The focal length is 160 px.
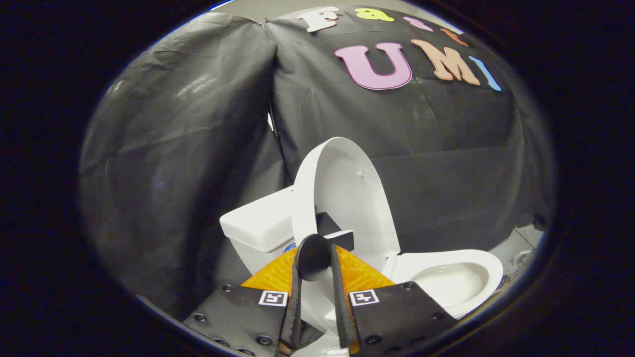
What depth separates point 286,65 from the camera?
0.555 metres

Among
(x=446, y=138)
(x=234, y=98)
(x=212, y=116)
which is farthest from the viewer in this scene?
(x=446, y=138)

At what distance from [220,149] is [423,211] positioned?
0.793 m

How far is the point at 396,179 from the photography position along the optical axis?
592 millimetres

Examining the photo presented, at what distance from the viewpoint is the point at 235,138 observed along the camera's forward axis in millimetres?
433

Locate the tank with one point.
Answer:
(260, 225)

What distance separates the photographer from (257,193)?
0.509m

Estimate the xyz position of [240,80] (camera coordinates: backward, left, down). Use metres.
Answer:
(-0.396, 0.282, -0.420)

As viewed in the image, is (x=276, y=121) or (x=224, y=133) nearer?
(x=224, y=133)

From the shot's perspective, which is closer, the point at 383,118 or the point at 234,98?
the point at 234,98

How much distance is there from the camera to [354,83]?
53.0 cm

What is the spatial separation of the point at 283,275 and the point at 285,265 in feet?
0.050

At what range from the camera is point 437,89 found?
423 mm

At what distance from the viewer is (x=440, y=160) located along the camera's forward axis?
52.4cm

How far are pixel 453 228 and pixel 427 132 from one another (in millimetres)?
535

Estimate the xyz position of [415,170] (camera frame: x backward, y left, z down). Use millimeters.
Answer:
(-563, -374, -65)

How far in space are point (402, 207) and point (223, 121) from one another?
2.419 feet

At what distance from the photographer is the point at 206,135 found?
33.7 cm
